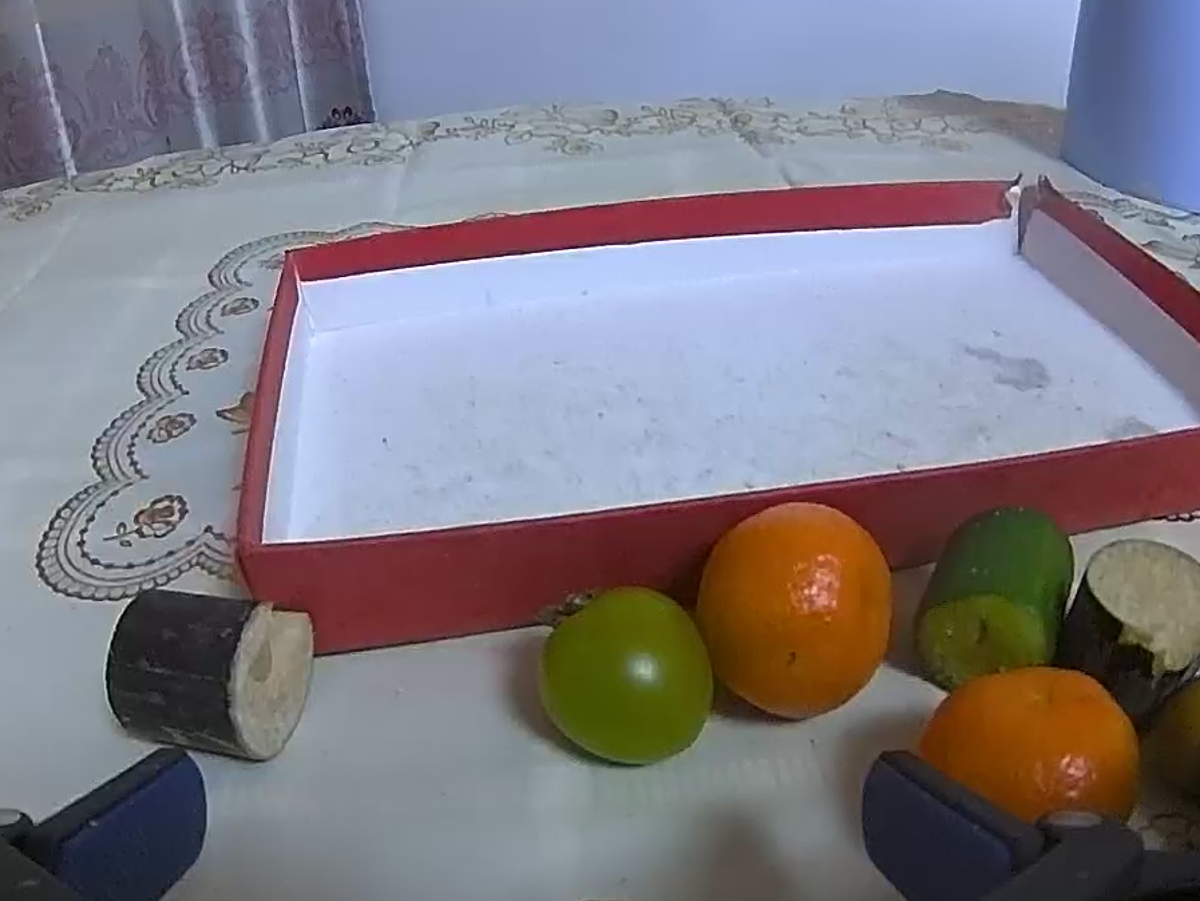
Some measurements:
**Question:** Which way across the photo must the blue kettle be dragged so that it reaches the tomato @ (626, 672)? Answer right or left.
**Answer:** Left.

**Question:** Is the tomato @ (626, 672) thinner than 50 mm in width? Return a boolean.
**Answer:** True

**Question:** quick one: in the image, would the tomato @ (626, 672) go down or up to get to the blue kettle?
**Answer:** Up.

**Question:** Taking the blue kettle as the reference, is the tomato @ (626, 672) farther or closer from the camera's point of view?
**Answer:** Closer.

